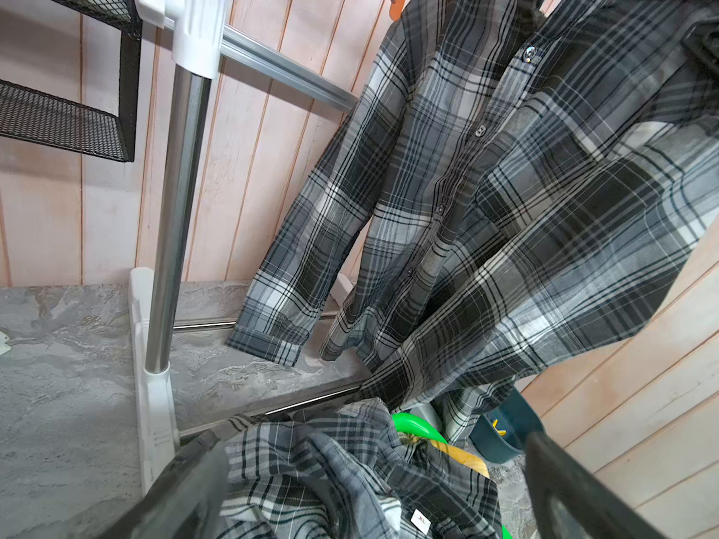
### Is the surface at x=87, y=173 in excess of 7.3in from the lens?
yes

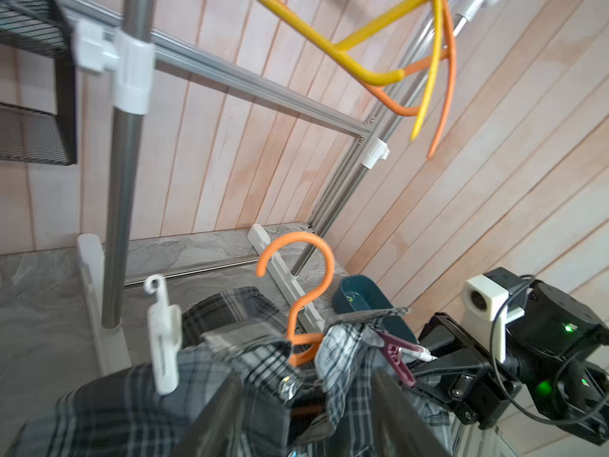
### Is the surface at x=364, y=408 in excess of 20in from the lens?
no

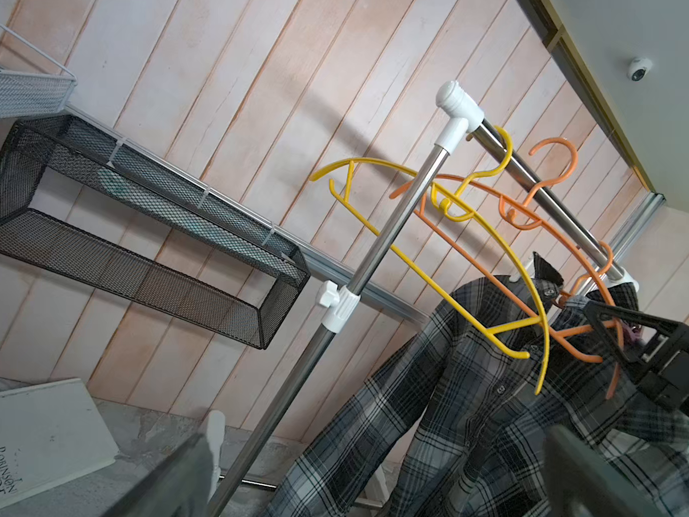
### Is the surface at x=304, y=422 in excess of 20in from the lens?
yes

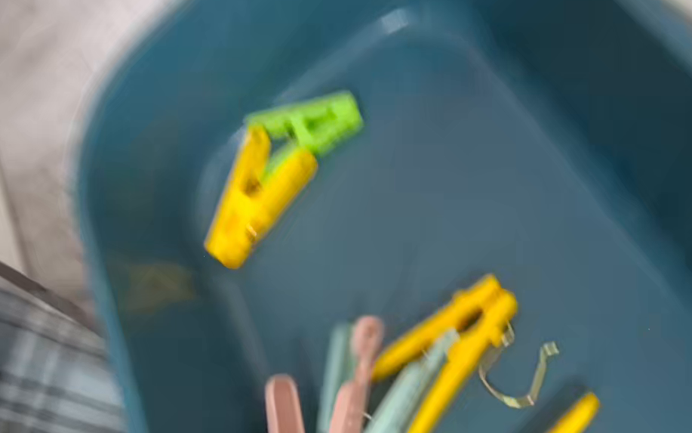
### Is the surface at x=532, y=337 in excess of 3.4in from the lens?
yes

